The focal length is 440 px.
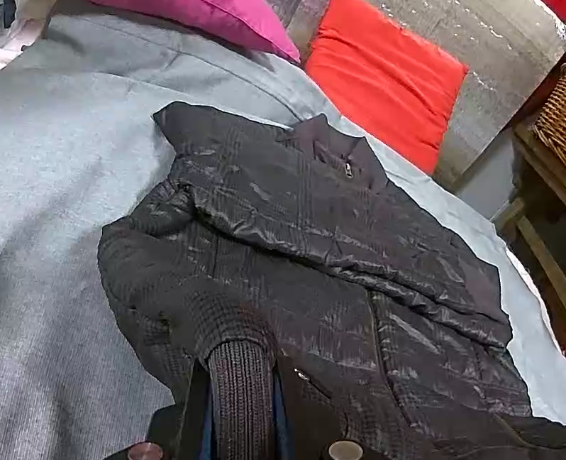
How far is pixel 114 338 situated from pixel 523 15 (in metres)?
1.178

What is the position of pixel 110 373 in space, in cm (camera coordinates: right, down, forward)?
(-10.5, 8.8, 24.0)

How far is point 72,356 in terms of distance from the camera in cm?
23.2

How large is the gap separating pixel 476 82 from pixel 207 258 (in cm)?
99.8

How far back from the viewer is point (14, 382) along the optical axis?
198 millimetres

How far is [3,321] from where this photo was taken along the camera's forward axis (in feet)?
0.716

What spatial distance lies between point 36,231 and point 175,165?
0.150 m

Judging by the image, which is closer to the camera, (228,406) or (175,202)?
(228,406)

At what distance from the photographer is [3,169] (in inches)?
11.88

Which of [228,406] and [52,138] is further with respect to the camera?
[52,138]

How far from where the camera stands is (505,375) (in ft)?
1.526

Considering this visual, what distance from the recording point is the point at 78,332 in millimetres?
246

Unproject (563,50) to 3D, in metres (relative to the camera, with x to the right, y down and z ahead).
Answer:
(0.785, -0.499, 0.940)

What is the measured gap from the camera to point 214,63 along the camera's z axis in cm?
59.9

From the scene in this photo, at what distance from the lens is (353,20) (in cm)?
92.3

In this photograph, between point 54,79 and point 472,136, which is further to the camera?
point 472,136

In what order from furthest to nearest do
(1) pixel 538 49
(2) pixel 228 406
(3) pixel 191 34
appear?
(1) pixel 538 49 > (3) pixel 191 34 > (2) pixel 228 406

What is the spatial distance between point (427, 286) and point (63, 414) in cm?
37.5

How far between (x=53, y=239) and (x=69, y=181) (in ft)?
0.231

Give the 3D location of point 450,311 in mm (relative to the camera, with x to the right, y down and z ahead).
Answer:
(194, 91, 467)

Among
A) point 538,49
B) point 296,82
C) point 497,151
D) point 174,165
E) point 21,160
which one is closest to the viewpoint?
point 21,160

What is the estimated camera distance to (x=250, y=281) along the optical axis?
1.188ft

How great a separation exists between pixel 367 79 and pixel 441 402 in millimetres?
731
